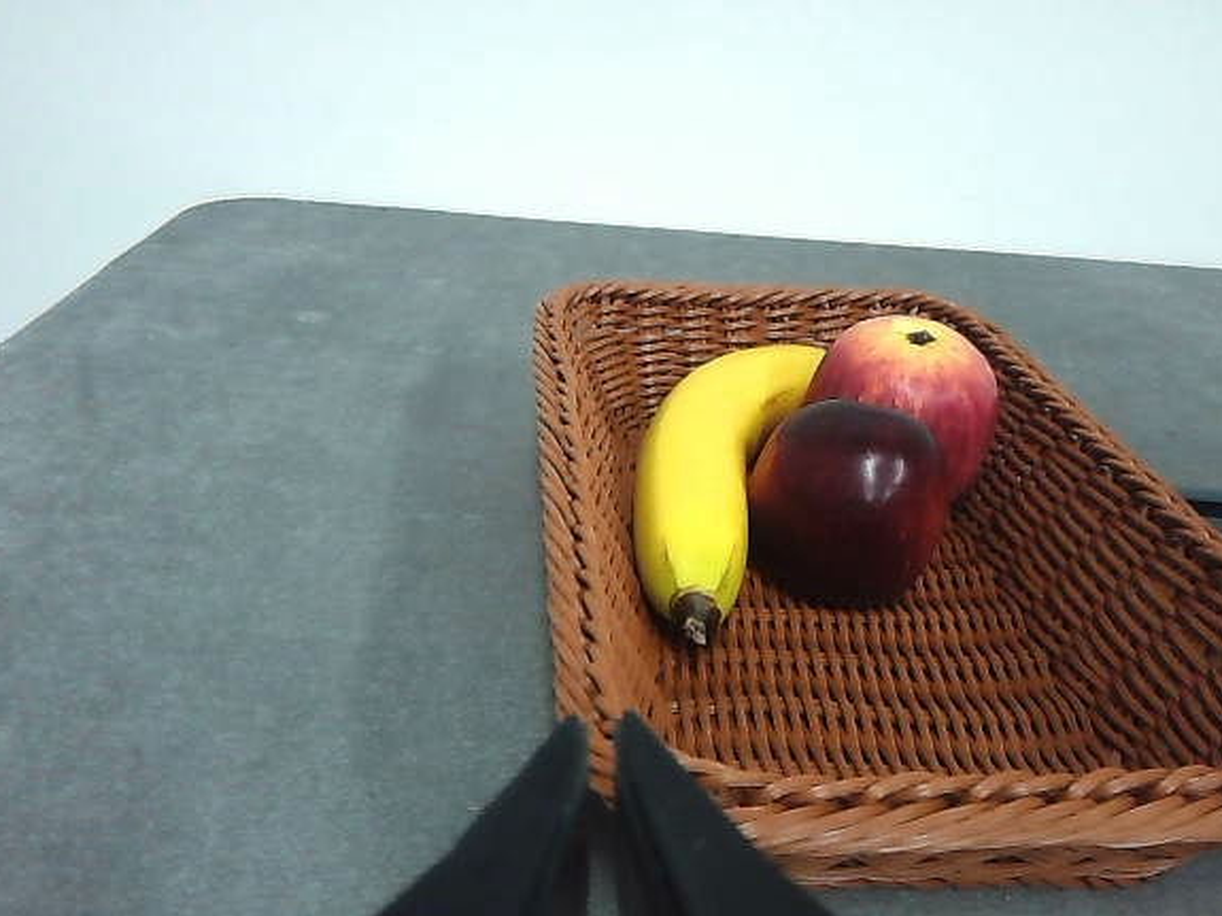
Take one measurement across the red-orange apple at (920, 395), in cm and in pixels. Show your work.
Actual size ≈ 6.7 cm
Endpoints: (842, 335), (989, 447)
Apparent size = √((989 - 842)² + (447 - 335)²) = 185 px
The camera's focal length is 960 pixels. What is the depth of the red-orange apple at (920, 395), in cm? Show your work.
Distance = focal length · actual size / apparent size = 960 · 6.7 / 185 = 34.8 cm
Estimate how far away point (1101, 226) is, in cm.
72.0
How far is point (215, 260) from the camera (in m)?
0.598
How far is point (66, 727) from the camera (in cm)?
27.5
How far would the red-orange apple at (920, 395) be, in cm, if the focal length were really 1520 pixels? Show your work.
Distance = focal length · actual size / apparent size = 1520 · 6.7 / 185 = 55.0 cm
